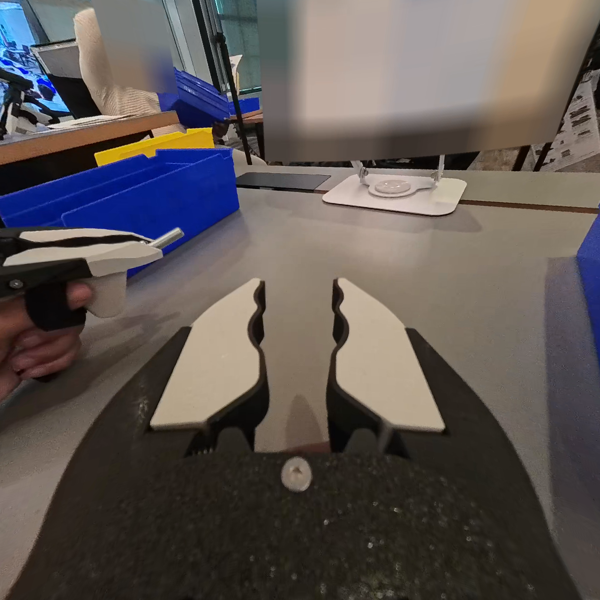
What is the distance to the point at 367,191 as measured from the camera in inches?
18.84

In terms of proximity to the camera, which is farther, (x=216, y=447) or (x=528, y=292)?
(x=528, y=292)

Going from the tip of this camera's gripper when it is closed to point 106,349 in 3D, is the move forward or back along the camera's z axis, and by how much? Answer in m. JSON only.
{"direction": "forward", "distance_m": 0.108}

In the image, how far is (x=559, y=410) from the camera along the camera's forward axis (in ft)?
0.532

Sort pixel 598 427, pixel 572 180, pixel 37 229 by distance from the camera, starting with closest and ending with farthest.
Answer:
pixel 598 427, pixel 37 229, pixel 572 180

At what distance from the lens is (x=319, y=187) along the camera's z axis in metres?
0.536

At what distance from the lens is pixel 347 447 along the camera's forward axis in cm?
5.8

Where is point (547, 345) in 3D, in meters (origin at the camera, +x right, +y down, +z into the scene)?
(0.195, 0.036, 0.198)

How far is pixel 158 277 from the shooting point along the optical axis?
1.125 ft

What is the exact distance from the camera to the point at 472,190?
0.435 metres

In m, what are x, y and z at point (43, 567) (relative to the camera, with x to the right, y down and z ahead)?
(-0.042, 0.044, 0.041)

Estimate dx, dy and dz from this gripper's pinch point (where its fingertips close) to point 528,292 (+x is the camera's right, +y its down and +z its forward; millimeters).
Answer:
(221, 2, 99)

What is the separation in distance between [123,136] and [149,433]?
3.036 feet

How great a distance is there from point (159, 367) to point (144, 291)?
0.293 m

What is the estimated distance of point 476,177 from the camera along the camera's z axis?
0.476 metres

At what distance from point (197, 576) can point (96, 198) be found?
0.579 meters

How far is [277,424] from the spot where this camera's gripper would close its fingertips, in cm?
10.4

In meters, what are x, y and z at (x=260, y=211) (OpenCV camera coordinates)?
(-0.075, -0.167, 0.475)

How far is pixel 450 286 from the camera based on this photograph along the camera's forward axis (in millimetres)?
262

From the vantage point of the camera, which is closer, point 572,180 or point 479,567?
point 479,567

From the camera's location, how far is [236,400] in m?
0.067

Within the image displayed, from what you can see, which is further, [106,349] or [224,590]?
[106,349]

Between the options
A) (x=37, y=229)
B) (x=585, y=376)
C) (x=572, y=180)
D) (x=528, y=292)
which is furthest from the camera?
(x=572, y=180)

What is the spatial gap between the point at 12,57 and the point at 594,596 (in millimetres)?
4518

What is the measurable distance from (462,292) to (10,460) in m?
0.396

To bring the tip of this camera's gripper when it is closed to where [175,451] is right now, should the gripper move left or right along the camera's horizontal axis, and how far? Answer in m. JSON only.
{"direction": "left", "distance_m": 0.027}

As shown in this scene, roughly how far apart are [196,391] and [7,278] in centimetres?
17.0
